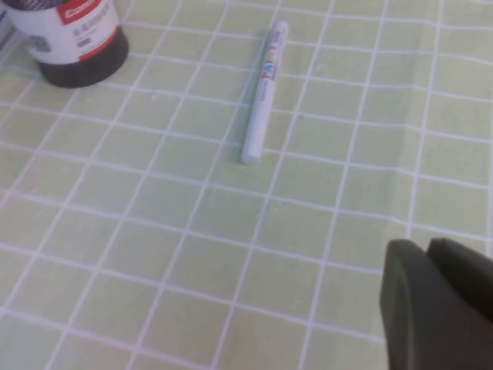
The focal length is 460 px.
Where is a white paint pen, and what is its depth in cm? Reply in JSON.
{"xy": [261, 101], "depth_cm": 37.5}
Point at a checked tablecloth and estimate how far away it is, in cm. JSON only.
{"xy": [155, 232], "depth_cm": 32.2}
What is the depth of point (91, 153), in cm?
36.8
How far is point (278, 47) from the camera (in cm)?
39.3
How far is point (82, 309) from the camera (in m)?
0.30
